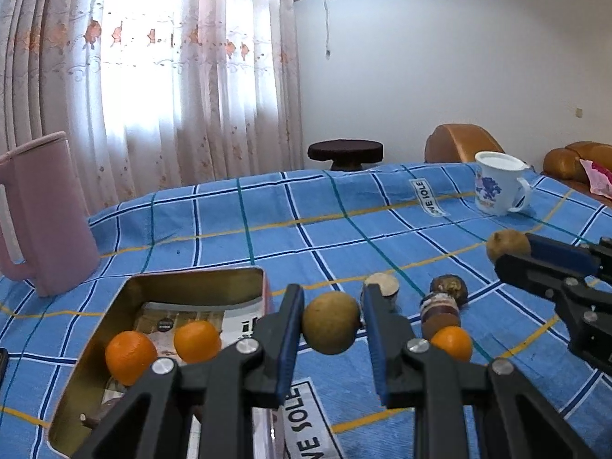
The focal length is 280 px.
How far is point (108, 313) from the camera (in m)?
0.17
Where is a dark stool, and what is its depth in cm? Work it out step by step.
Location: (347, 154)
Edge pixels: (308, 154), (383, 154)
Span in the image = 383 - 308 = 75 px
Physical span: about 57.7 cm
Depth = focal length * physical span / span in the image = 280 * 57.7 / 75 = 215.4 cm
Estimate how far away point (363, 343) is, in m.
0.22
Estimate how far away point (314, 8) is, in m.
2.10
